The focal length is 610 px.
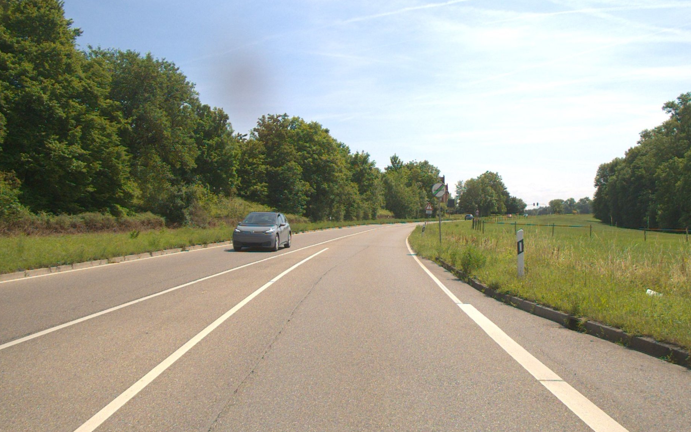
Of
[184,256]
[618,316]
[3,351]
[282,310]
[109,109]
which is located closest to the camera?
[3,351]

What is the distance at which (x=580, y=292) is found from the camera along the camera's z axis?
29.4ft

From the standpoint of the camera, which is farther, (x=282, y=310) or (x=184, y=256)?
(x=184, y=256)

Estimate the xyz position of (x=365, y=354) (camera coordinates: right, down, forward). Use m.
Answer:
(0.22, 1.48, 6.92)

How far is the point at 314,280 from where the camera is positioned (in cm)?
1450

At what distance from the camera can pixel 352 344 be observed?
7.36 meters

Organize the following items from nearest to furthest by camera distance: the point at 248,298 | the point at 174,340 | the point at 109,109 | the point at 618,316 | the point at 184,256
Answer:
the point at 174,340, the point at 618,316, the point at 248,298, the point at 184,256, the point at 109,109

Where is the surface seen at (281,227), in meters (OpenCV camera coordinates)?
(-2.72, 0.47, 25.82)

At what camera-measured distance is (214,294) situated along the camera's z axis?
38.3ft

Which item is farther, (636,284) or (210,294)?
(210,294)

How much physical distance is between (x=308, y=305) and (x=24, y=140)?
23.2m

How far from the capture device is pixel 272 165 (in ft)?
232

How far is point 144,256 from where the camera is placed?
2037cm

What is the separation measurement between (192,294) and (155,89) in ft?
94.6

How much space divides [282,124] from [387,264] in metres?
52.9

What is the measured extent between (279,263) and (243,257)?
2.95 metres

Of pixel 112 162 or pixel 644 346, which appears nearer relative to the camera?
pixel 644 346

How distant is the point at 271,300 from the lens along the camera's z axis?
35.8ft

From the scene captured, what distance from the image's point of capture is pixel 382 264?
19.6 metres

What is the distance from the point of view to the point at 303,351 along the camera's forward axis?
272 inches

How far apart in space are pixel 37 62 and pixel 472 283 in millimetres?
24426

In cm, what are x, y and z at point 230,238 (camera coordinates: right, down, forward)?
(-567, 108, 3032)

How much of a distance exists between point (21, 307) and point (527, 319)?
8000 millimetres
